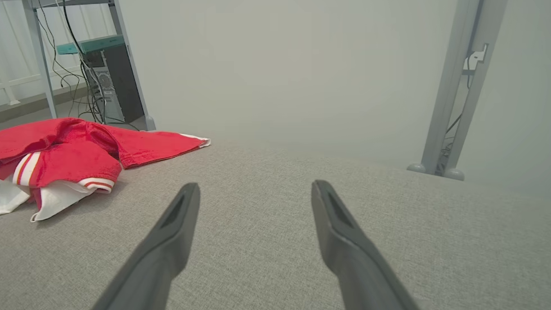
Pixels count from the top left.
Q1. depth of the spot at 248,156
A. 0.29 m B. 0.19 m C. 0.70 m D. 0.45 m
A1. D.

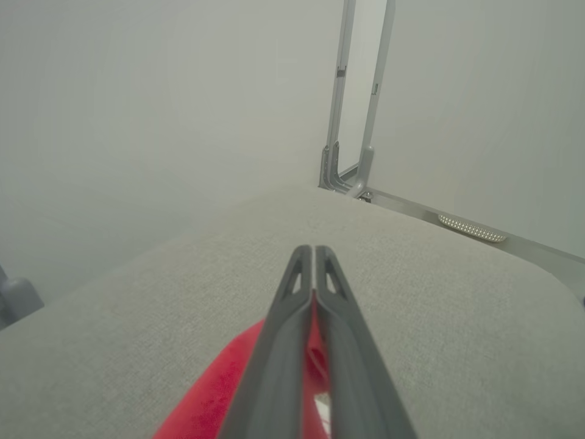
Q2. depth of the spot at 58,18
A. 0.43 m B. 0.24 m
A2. A.

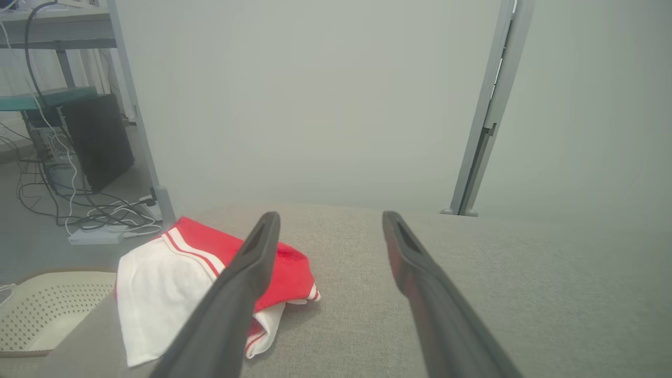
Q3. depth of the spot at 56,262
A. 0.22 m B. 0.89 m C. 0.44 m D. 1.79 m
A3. B.

